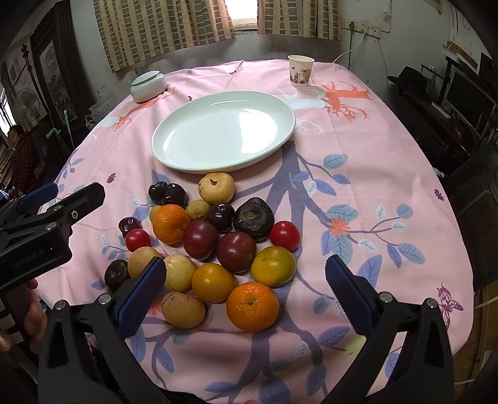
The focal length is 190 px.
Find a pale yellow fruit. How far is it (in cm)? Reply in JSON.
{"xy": [216, 187], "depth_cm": 22.8}
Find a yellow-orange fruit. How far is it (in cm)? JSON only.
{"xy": [213, 282], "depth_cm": 15.5}
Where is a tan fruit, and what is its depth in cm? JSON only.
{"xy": [183, 309], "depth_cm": 13.9}
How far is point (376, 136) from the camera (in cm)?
27.9
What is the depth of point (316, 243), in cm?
19.7
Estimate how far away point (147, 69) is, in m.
0.997
